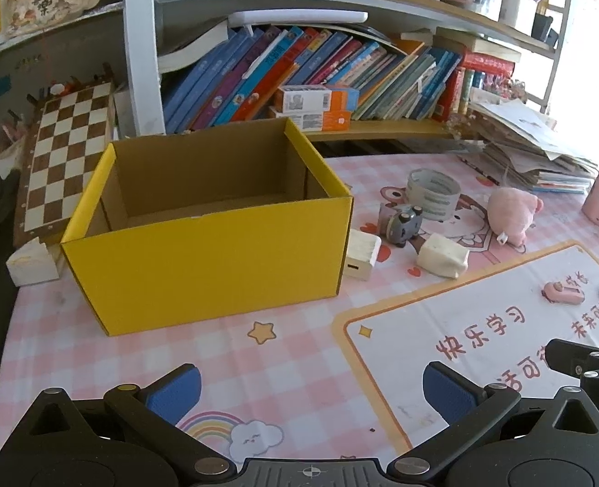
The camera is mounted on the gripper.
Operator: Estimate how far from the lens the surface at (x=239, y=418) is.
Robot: 9.4 inches
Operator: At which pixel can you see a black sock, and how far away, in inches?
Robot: I can't spot any black sock.
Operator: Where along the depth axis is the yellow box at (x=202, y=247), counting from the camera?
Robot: 10.3 inches
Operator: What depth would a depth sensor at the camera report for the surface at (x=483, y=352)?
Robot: 11.5 inches
